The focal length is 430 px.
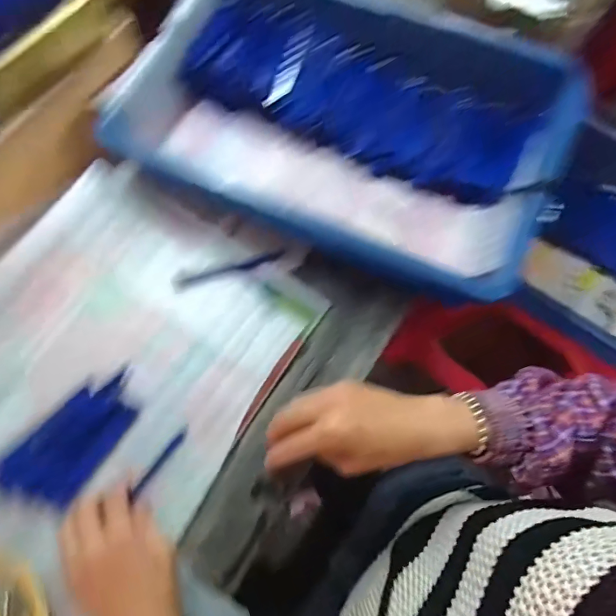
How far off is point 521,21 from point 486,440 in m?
0.512

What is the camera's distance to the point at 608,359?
594mm

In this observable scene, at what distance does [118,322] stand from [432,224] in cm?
35.5

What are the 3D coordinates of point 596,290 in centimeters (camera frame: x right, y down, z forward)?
(40.0, -1.9, 64.4)

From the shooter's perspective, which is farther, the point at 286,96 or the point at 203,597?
the point at 286,96

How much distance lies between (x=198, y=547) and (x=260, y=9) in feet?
1.897

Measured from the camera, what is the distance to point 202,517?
37.6 cm

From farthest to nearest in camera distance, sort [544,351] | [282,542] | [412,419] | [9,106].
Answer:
[544,351] > [282,542] > [9,106] > [412,419]

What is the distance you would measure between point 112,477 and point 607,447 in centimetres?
40.0

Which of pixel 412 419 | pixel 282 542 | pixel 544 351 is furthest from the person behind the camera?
pixel 544 351

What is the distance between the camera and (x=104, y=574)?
0.984 ft

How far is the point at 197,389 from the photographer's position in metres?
0.423

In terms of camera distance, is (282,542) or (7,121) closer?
(7,121)

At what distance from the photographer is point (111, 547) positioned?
310 mm

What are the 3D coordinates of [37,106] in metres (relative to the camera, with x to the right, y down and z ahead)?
(-0.262, -0.192, 0.409)

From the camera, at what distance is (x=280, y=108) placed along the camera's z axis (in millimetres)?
520

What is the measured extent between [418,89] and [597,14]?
236 mm

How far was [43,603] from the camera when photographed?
33.0cm

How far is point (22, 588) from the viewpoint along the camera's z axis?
331 millimetres

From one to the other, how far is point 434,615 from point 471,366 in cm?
60.8

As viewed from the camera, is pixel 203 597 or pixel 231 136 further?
pixel 231 136

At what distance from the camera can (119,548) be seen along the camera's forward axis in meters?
0.312

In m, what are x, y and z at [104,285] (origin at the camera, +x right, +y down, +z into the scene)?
(-0.216, -0.023, 0.438)
